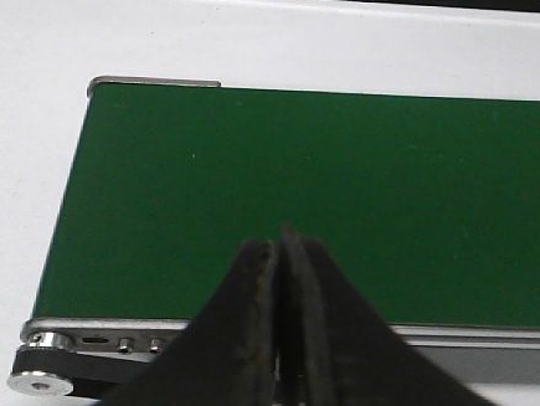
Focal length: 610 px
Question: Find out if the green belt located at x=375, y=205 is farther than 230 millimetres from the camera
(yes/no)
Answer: yes

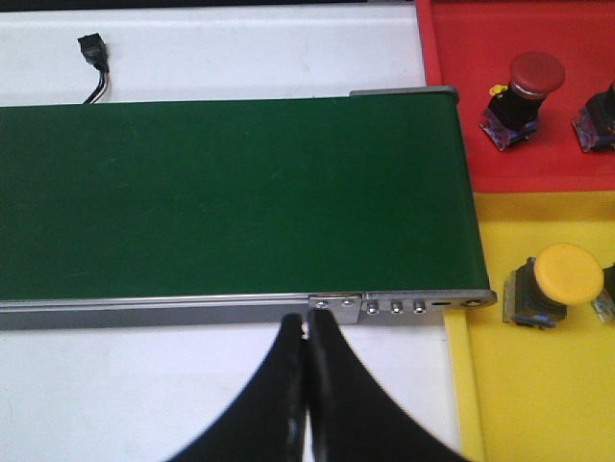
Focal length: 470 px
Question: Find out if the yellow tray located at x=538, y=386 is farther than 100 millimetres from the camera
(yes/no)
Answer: yes

